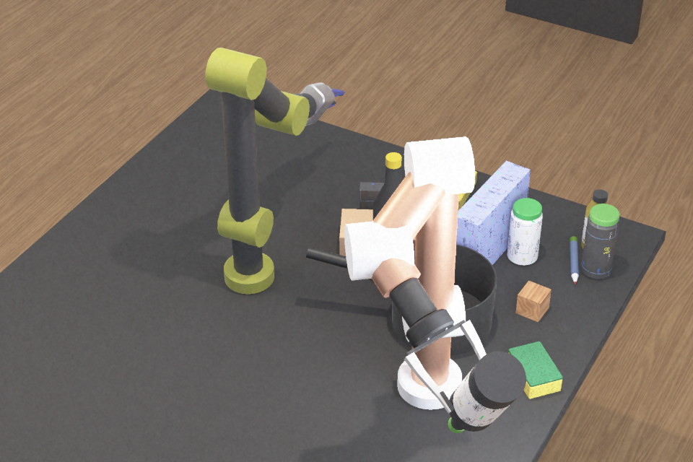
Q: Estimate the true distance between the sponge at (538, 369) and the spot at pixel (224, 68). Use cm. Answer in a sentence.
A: Going straight from the sponge at (538, 369) to the spot at pixel (224, 68) covers 79 cm.
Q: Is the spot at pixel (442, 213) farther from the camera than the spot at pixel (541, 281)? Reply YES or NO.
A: NO.
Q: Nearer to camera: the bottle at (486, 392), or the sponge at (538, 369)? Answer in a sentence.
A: Looking at the bottle at (486, 392) and the sponge at (538, 369), the camera sits closer to the bottle.
